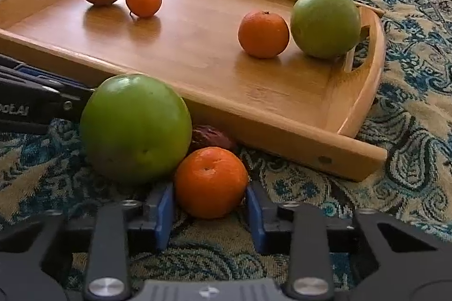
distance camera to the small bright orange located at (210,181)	14 cm
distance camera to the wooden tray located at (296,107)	23 cm
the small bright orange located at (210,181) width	3 cm
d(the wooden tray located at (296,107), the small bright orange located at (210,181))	11 cm
